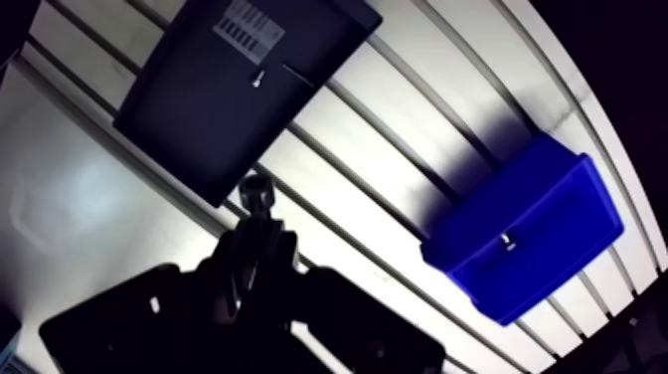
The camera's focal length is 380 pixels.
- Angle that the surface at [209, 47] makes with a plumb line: 88 deg
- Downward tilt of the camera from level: 65 deg
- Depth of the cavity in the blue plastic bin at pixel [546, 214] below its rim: 3 inches
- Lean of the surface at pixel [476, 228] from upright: 3 deg
